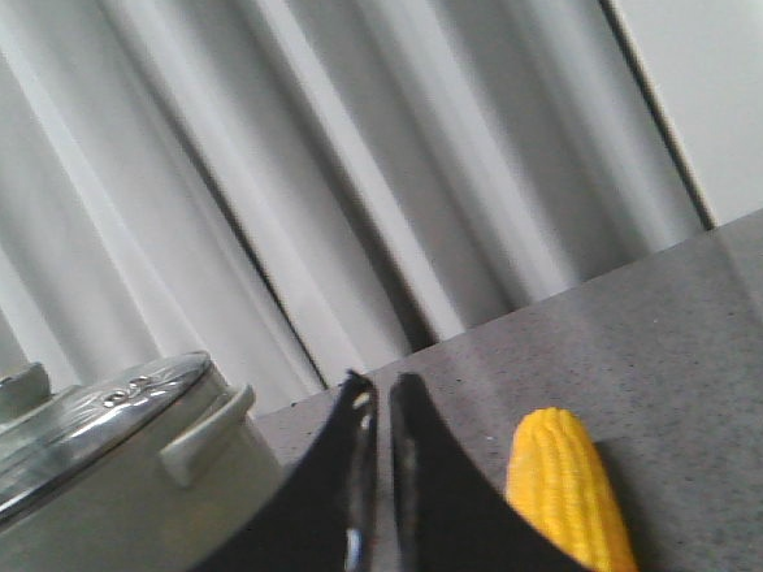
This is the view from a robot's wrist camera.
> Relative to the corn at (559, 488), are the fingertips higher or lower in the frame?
Higher
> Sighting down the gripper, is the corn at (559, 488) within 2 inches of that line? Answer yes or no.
No
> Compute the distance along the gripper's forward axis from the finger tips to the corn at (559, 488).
0.124 meters
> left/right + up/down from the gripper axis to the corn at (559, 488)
0.080 meters right / 0.125 meters down
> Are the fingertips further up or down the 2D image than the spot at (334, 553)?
Up
